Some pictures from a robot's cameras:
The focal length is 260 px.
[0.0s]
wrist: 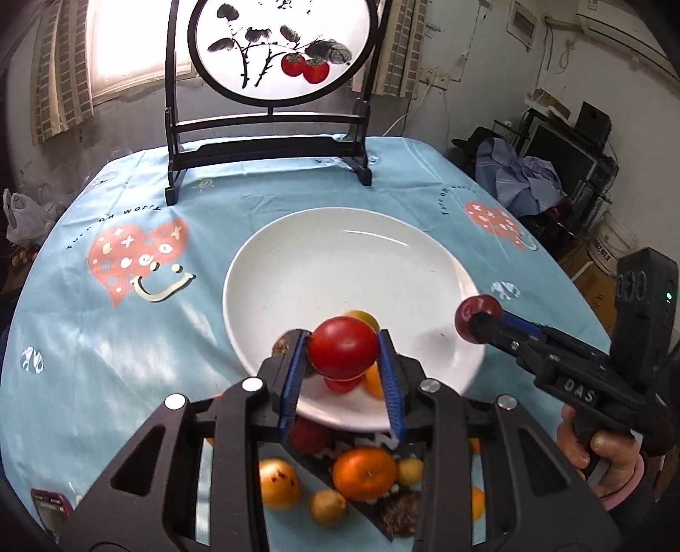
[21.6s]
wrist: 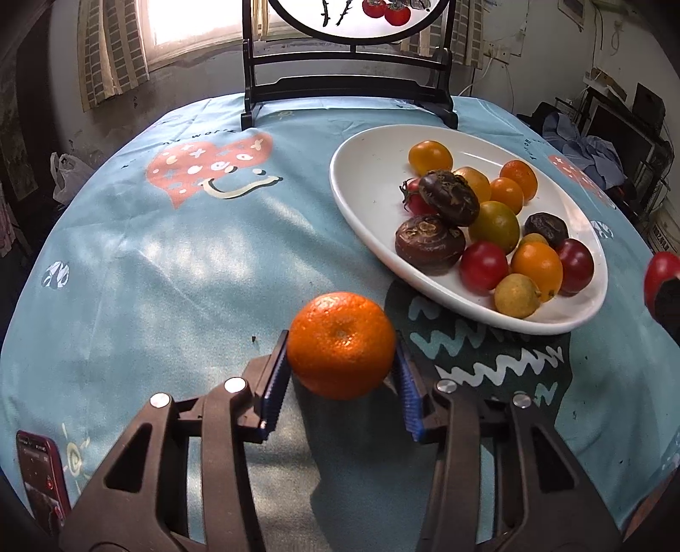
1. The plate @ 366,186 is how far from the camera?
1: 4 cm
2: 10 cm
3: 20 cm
3
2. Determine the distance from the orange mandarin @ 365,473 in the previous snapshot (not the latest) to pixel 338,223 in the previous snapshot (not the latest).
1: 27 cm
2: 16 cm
1
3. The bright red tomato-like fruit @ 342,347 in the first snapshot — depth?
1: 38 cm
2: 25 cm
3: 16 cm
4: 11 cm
4
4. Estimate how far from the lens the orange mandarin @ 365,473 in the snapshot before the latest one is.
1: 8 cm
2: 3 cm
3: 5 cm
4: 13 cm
4
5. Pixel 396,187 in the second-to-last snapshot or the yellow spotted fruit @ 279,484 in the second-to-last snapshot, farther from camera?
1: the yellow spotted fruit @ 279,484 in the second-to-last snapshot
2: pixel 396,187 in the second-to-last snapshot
2
